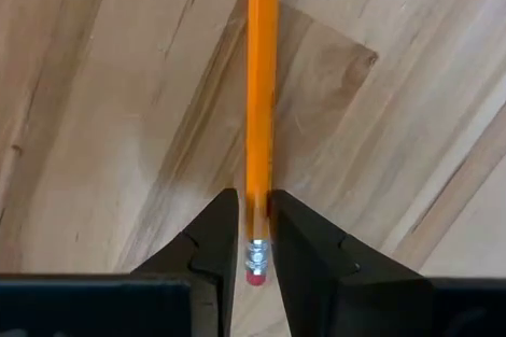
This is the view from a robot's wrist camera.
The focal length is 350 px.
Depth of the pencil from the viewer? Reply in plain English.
9.6 cm from the camera.
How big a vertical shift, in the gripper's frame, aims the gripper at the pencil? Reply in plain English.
You need 4.3 cm up.
